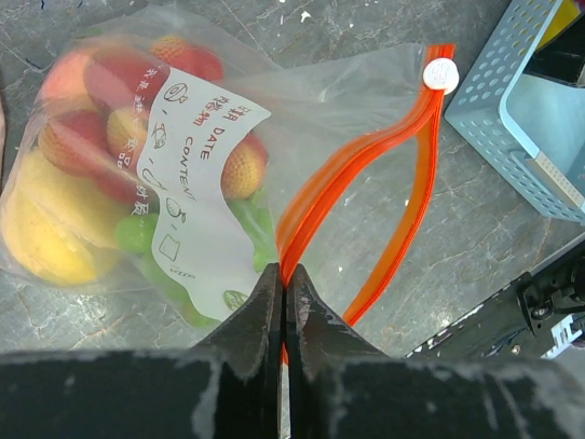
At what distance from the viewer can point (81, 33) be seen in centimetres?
30.5

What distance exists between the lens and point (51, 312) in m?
0.318

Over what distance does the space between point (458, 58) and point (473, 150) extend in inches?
3.80

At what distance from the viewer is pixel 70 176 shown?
9.75 inches

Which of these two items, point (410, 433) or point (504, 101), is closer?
point (410, 433)

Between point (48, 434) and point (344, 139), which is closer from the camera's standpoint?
point (48, 434)

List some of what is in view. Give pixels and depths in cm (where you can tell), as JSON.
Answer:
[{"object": "orange-red zipper", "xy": [415, 193]}, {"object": "zipper strip", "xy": [285, 275], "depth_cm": 13.0}, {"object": "small white slider", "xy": [439, 72]}]

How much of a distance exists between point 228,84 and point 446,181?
0.245m

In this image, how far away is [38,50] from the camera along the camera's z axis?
297 millimetres

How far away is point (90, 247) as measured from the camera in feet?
0.867

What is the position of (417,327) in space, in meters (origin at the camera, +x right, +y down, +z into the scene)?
(0.132, 0.115, 0.448)

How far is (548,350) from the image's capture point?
0.525m

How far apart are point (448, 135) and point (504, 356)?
10.64 inches

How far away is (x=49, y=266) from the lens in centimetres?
26.3

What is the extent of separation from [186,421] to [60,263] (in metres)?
0.270

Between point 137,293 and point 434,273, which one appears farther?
point 434,273

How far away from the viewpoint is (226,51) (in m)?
0.344

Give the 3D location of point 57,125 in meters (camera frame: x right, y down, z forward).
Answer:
(-0.139, -0.056, 0.247)
